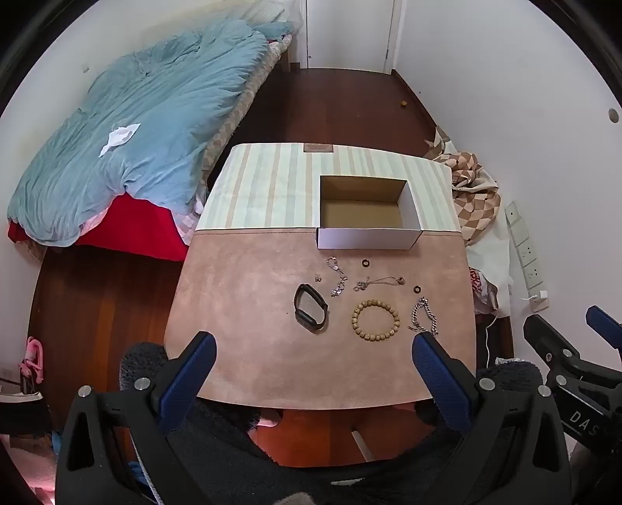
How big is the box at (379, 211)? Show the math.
True span ≈ 18.8 cm
Endpoints: (319, 211), (417, 212)
Span in the image = √((417 − 319)² + (212 − 211)²) = 98 px
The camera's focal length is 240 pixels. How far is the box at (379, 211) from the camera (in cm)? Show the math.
Depth = focal length × true span / span in the image = 240 × 18.8 / 98 = 46.0 cm
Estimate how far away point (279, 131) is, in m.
1.283
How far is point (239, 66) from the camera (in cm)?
65.3
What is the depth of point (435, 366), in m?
0.084
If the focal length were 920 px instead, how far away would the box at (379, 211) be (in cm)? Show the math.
Depth = focal length × true span / span in the image = 920 × 18.8 / 98 = 176.5 cm
